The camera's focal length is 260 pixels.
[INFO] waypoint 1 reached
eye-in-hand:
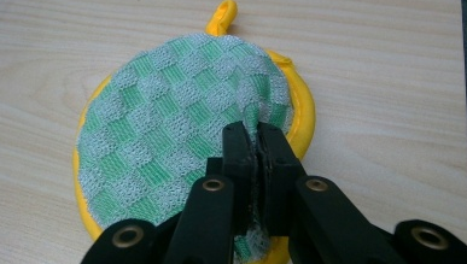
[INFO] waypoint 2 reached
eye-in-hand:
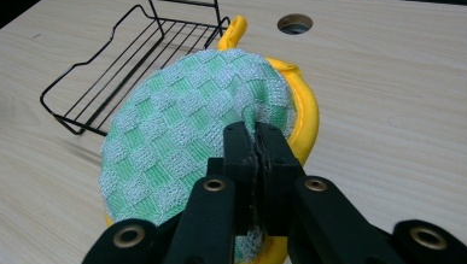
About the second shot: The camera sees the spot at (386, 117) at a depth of 0.267 m.
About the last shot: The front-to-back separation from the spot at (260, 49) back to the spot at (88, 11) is 0.131 m.
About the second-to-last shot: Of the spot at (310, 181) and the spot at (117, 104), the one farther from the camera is the spot at (117, 104).
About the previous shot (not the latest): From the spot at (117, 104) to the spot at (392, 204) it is 0.131 m.
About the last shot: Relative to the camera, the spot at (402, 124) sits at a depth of 0.261 m.
